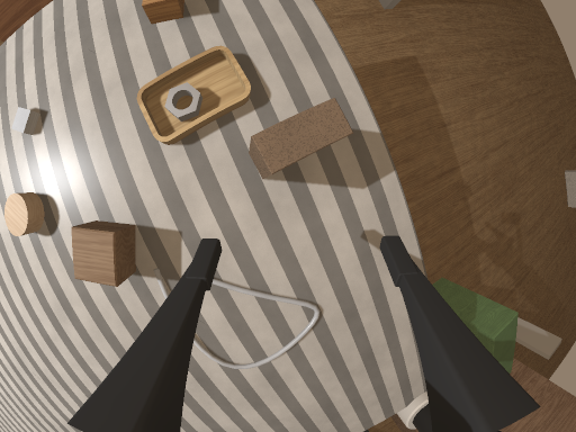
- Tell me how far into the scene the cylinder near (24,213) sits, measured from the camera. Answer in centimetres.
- 18.6 centimetres
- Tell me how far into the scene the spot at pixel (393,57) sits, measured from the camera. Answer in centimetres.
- 108.6 centimetres
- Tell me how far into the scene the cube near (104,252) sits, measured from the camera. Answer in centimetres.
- 19.1 centimetres
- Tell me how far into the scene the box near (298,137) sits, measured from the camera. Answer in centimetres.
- 17.4 centimetres
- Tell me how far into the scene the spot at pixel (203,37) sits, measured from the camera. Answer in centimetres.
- 23.1 centimetres
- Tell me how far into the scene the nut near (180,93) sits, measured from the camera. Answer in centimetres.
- 22.5 centimetres
